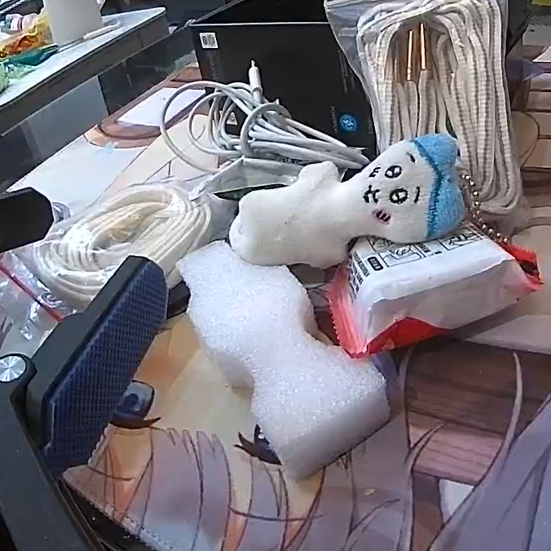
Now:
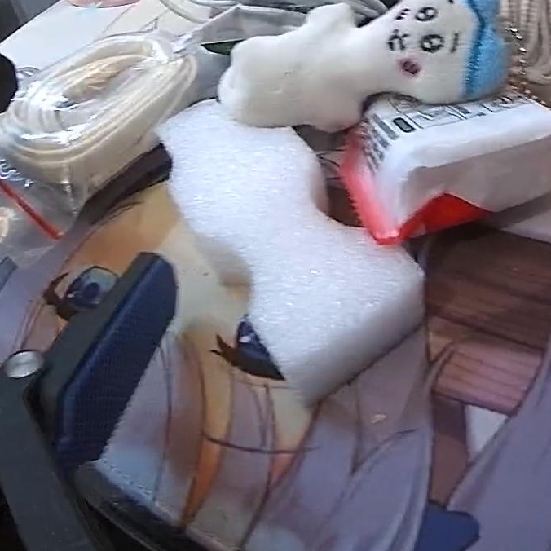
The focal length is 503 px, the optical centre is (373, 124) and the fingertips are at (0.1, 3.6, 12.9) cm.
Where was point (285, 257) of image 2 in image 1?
[279, 367]
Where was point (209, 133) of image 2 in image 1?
[221, 269]
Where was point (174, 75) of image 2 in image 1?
[191, 222]
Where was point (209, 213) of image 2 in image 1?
[221, 332]
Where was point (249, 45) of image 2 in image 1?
[253, 197]
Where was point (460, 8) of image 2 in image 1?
[421, 165]
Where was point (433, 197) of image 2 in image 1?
[397, 321]
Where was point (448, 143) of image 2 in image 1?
[407, 280]
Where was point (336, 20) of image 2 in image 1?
[322, 178]
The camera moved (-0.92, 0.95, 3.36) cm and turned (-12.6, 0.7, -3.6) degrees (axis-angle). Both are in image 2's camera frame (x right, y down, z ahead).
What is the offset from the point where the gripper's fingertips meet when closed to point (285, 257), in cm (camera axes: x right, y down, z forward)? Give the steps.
Same point in image 1: (279, 367)
Lens distortion: too large to triangulate
Depth by eye ≈ 10.8 cm
Right of the camera = (x - centre x) × depth / focal length = (285 - 373) × 10.8 / 503 = -1.9 cm
Down from the camera = (y - centre y) × depth / focal length = (257 - 124) × 10.8 / 503 = 2.9 cm
From the fingertips = (right, down, depth) - fingertips = (-1.9, 2.9, 10.8) - (0.1, 3.6, 12.9) = (-2.0, -0.7, -2.1) cm
Would the fingertips close on that exact spot? maybe
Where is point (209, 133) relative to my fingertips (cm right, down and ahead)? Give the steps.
Same point in image 1: (221, 269)
Lens distortion: too large to triangulate
Depth by eye ≈ 14.6 cm
Right of the camera = (x - centre x) × depth / focal length = (209 - 373) × 14.6 / 503 = -4.8 cm
Down from the camera = (y - centre y) × depth / focal length = (133 - 124) × 14.6 / 503 = 0.3 cm
From the fingertips = (right, down, depth) - fingertips = (-4.8, 0.3, 14.6) - (0.1, 3.6, 12.9) = (-4.9, -3.3, 1.7) cm
Would the fingertips close on that exact spot? no
